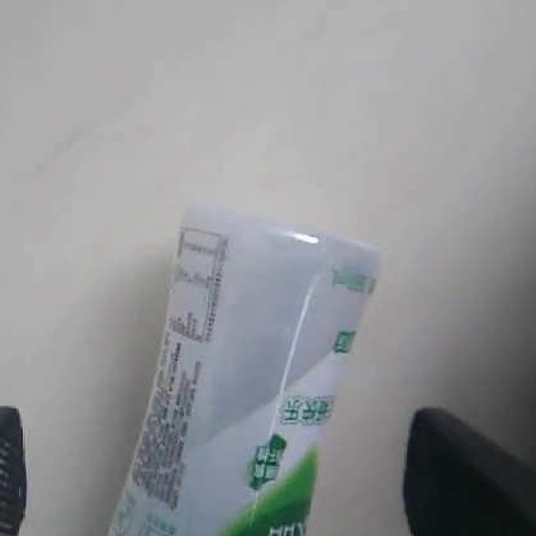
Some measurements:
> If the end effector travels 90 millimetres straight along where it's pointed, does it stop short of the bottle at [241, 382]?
no
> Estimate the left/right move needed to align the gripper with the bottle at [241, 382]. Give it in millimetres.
It comes to 7 millimetres to the right.
